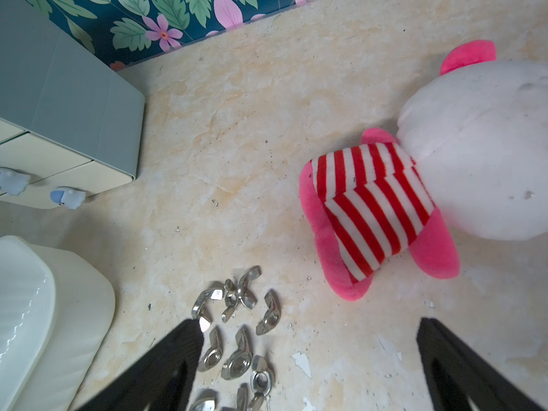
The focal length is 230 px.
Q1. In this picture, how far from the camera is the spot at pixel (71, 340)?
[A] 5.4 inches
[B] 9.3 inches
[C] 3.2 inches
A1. [B]

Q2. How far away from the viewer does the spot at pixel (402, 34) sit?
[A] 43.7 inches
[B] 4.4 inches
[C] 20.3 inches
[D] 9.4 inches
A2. [D]

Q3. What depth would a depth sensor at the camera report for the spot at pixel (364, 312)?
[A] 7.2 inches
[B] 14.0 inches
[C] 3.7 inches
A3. [A]

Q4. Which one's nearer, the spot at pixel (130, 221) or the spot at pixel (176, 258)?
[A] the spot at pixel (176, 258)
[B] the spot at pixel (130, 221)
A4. [A]

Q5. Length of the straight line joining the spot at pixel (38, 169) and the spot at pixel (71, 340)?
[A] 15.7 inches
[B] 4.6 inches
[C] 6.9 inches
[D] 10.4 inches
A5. [C]

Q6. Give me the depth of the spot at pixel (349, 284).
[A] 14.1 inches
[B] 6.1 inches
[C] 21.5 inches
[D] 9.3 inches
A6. [B]

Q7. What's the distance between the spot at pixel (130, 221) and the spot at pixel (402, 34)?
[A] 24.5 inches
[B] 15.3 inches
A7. [B]

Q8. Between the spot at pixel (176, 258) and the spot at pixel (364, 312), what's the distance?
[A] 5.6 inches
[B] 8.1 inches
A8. [B]

